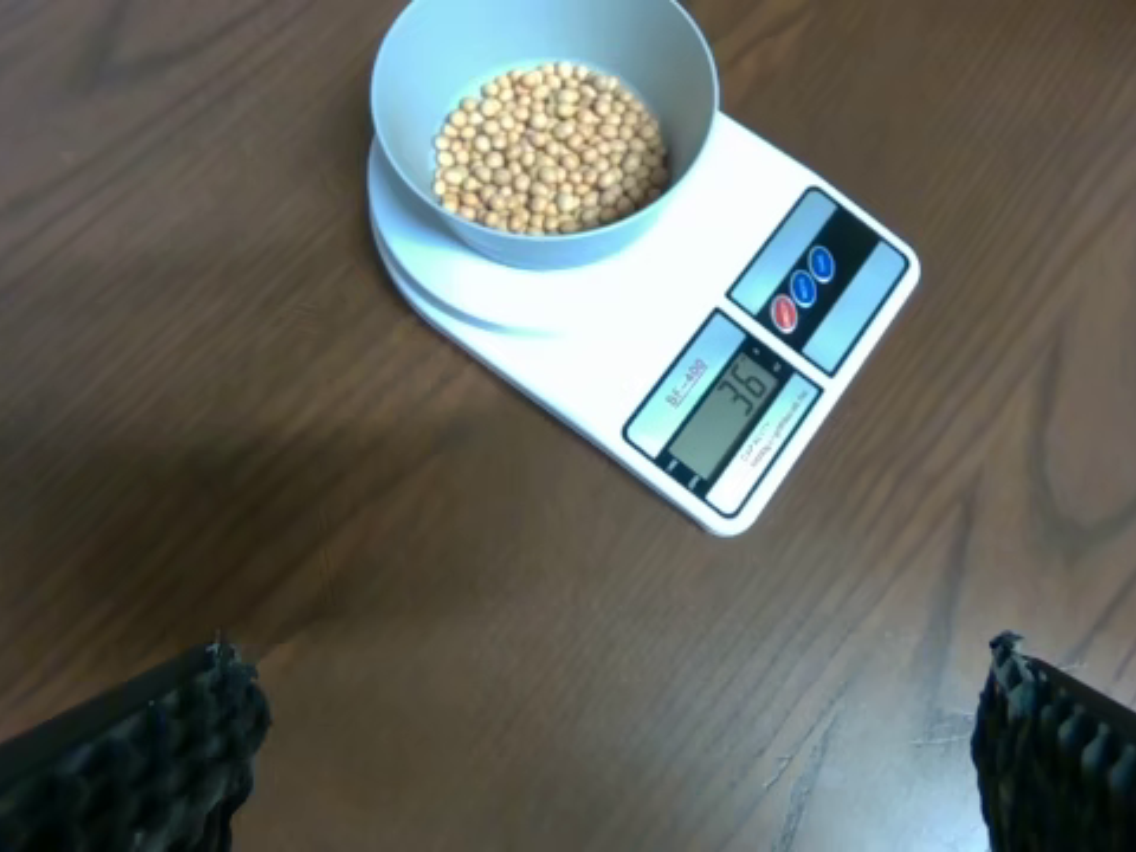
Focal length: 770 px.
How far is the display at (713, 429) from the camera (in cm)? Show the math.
Actual size ≈ 5.1 cm
Edge pixels: (687, 464), (761, 366)
Size in pixels = √((761 − 687)² + (464 − 366)²) = 123 px
Depth = focal length × actual size ÷ size in pixels = 770 × 5.1 ÷ 123 = 31.9 cm
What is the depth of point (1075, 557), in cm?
31.5
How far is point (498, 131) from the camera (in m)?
0.303
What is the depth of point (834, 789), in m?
0.284
